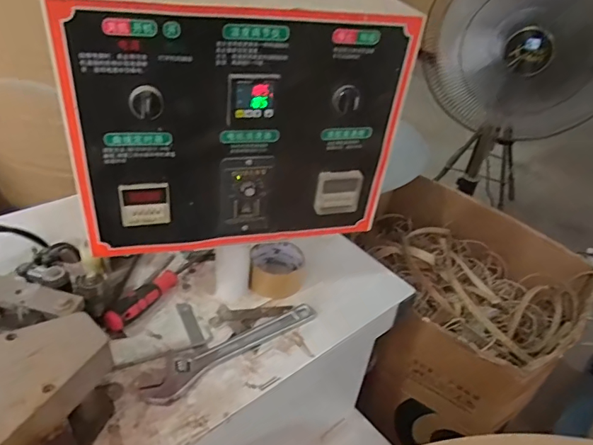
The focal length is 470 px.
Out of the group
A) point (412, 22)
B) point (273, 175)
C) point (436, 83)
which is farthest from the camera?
point (436, 83)

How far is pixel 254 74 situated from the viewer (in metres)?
0.439

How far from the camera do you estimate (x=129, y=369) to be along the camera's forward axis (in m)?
0.566

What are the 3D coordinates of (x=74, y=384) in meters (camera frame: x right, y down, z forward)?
(-0.202, 0.147, 0.423)

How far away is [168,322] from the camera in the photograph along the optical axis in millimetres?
625

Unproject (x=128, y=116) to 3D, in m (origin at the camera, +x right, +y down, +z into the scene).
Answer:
(-0.156, -0.098, 0.432)

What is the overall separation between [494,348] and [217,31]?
70.8 cm

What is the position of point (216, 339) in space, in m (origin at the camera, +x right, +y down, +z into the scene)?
(-0.105, 0.152, 0.609)

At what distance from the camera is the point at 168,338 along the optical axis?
1.979 feet

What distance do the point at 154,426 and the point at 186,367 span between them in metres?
0.074

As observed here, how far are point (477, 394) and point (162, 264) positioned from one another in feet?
1.837

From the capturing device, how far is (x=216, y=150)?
48.0 centimetres

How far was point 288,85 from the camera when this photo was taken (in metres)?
0.458

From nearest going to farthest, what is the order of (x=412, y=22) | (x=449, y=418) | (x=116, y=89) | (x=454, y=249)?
1. (x=116, y=89)
2. (x=412, y=22)
3. (x=449, y=418)
4. (x=454, y=249)

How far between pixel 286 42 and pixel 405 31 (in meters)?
0.122

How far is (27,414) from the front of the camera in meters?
0.386

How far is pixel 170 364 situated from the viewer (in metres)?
0.560

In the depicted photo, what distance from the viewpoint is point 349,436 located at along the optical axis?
2.576 ft

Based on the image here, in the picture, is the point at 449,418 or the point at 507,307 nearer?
the point at 449,418

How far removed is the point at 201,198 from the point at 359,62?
0.720 feet

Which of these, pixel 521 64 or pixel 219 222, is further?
pixel 521 64

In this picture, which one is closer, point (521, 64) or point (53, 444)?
point (53, 444)

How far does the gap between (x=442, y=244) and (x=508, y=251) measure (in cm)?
14.1
